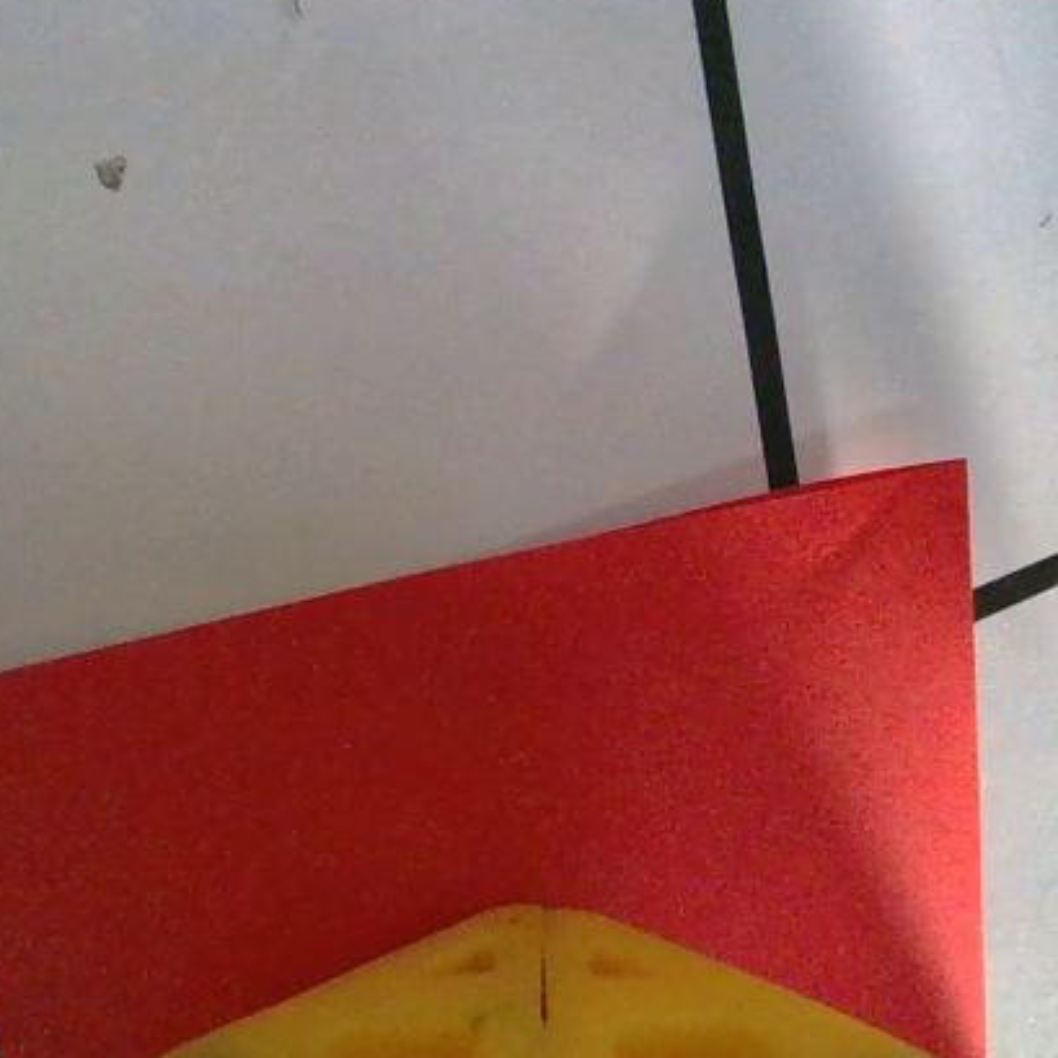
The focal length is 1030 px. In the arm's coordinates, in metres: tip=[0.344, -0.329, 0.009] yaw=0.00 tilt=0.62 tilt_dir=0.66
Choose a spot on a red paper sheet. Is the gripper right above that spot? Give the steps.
Red paper sheet: pixel (689, 725)
Where the gripper would land: (525, 956)
Gap right in the picture ~ 0.013 m
Gap up in the picture ~ 0.022 m
Picture right, in the arm's axes = (cos(yaw), sin(yaw)) = (cos(0.00), sin(0.00)) = (1.000, 0.000)
Picture up, in the arm's axes = (-sin(yaw), cos(yaw)) = (0.000, 1.000)
Move = gap right * picture right + gap up * picture up = 0.013 * (1.000, 0.000) + 0.022 * (0.000, 1.000) = (0.013, 0.022) m
Target = tip + move = (0.344, -0.329) + (0.013, 0.022) = (0.357, -0.307) m
Distance to move = sqrt(0.013**2 + 0.022**2) = 0.026 m
Lined up (within 0.02 m)? 0.026 >= 0.02, so no
